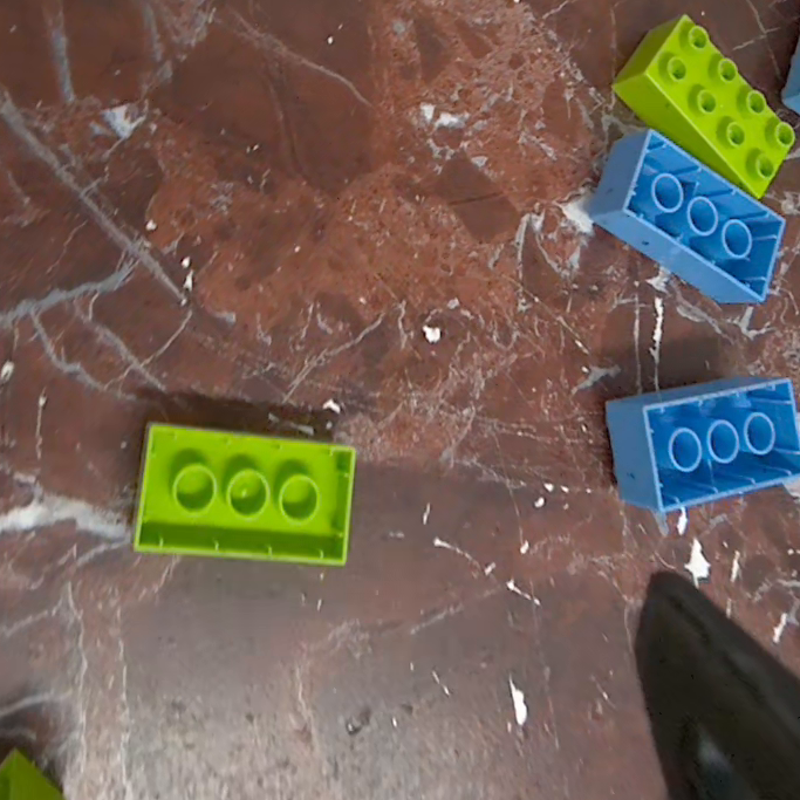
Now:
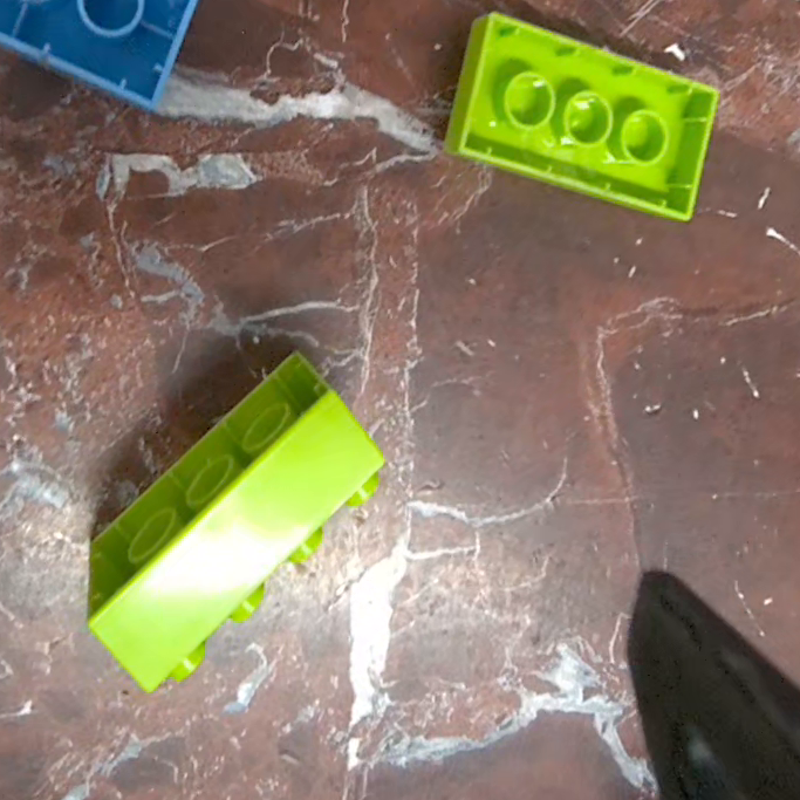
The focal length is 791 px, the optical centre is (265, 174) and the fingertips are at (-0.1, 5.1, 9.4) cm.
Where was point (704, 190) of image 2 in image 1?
[364, 528]
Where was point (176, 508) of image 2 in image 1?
out of view
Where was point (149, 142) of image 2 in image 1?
out of view
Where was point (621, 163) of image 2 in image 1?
[281, 525]
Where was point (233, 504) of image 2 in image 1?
out of view
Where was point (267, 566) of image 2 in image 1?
out of view
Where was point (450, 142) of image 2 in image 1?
[135, 532]
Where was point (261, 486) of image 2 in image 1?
out of view
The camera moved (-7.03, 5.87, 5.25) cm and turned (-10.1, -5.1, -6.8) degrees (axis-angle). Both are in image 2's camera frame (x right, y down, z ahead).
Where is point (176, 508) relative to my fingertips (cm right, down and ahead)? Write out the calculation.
Match in image 1: out of view, so can't triangulate
Depth ≈ 16.6 cm
Right of the camera ≈ -1.9 cm
Down from the camera ≈ 6.6 cm
From the fingertips = (right, down, depth) - fingertips = (-1.9, 6.6, 16.6) - (-0.1, 5.1, 9.4) = (-1.8, 1.5, 7.2) cm
Between the fingers? no
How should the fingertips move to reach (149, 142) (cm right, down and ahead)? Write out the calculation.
Match in image 1: out of view, so can't triangulate
Depth ≈ 18.3 cm
Right of the camera = (x - centre x) * depth / focal length = (149 - 265) * 18.3 / 791 = -2.7 cm
Down from the camera = (y - centre y) * depth / focal length = (142 - 174) * 18.3 / 791 = -0.7 cm
From the fingertips = (right, down, depth) - fingertips = (-2.7, -0.7, 18.3) - (-0.1, 5.1, 9.4) = (-2.6, -5.8, 8.9) cm
Between the fingers? no
